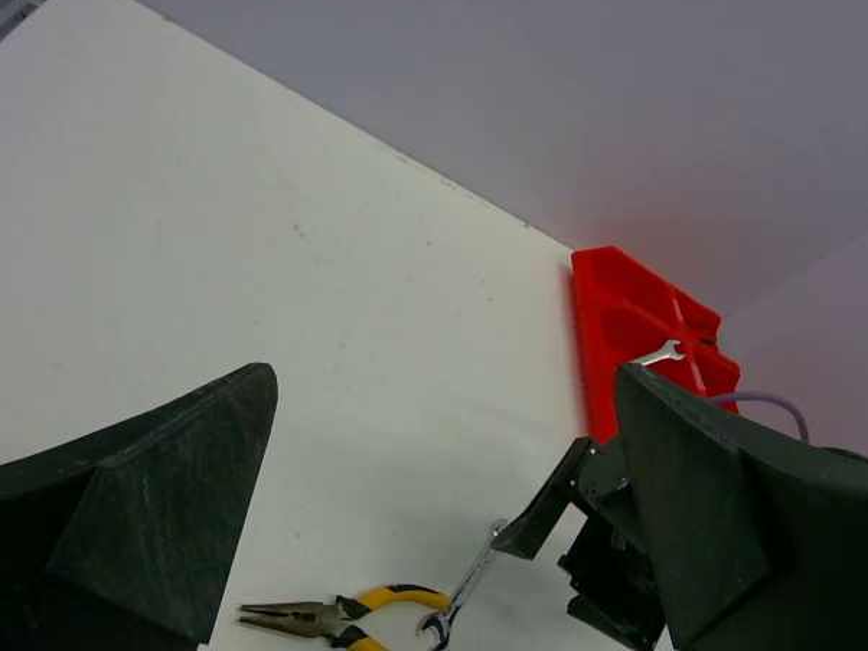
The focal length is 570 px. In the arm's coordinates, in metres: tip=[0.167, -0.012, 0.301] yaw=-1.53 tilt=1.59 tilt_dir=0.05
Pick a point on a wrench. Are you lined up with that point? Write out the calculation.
Wrench: at (440, 622)
Spot straight below the gripper: (161, 610)
Offset right in the picture ~ 0.211 m
Offset up in the picture ~ 0.017 m (measured parallel to the ground, though from here the point appears below the landing spot)
Picture right, in the arm's axes = (cos(yaw), sin(yaw)) = (cos(-1.53), sin(-1.53)) = (0.041, -0.999)
Picture up, in the arm's axes = (-sin(yaw), cos(yaw)) = (0.999, 0.041)
Move = offset right * picture right + offset up * picture up = 0.211 * (0.041, -0.999) + 0.017 * (0.999, 0.041) = (0.026, -0.210) m
New position = tip + move = (0.167, -0.012) + (0.026, -0.210) = (0.193, -0.222) m
Distance to move = sqrt(0.026**2 + (-0.210)**2) = 0.212 m
Lined up (within 0.02 m)? 0.212 >= 0.02, so no
